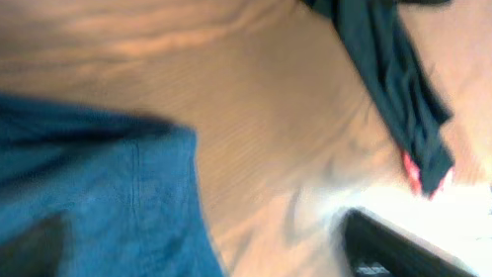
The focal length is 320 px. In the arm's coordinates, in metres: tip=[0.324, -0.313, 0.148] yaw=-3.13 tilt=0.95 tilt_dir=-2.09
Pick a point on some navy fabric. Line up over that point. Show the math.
Navy fabric: at (1, 160)
Going straight down, the gripper lands at: (72, 221)
Gap right in the image ~ -0.048 m
Gap up in the image ~ 0.036 m
Image right, in the arm's axes = (cos(yaw), sin(yaw)) = (cos(-3.13), sin(-3.13)) = (-1.000, -0.012)
Image up, in the arm's axes = (-sin(yaw), cos(yaw)) = (0.012, -1.000)
Move = gap right * image right + gap up * image up = -0.048 * (-1.000, -0.012) + 0.036 * (0.012, -1.000) = (0.048, -0.035) m
Goal = tip + move = (0.324, -0.313) + (0.048, -0.035) = (0.372, -0.348) m
Length of the move = sqrt(0.048**2 + (-0.035)**2) = 0.059 m
Already lined up (within 0.02 m)? 0.059 >= 0.02, so no
